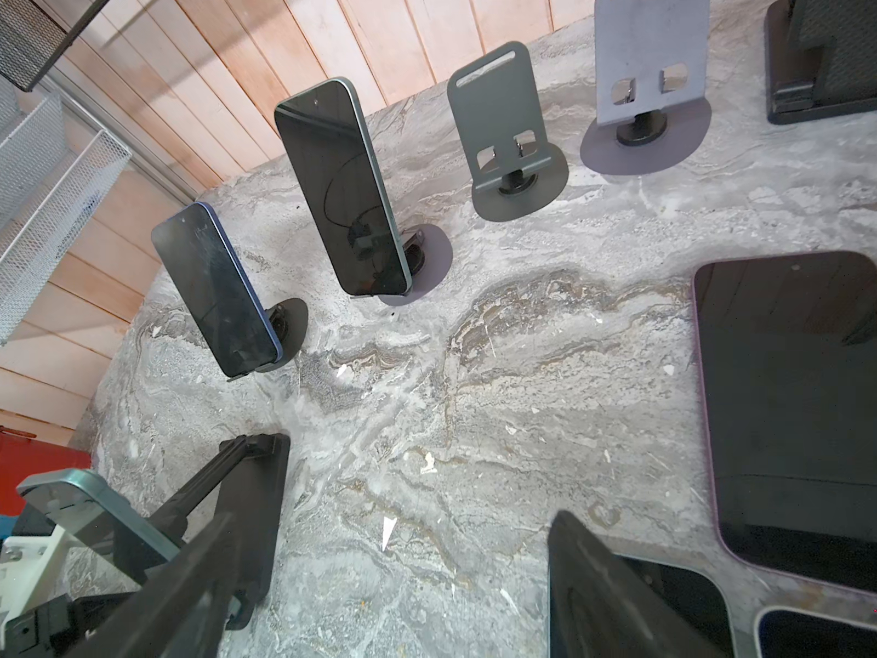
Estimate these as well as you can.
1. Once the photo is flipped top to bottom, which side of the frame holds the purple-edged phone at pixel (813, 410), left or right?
Right
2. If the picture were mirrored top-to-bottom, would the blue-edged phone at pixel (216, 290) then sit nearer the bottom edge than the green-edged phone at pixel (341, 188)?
No
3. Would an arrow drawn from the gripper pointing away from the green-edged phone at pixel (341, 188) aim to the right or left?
Right
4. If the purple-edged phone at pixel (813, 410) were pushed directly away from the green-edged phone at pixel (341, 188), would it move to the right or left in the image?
Right
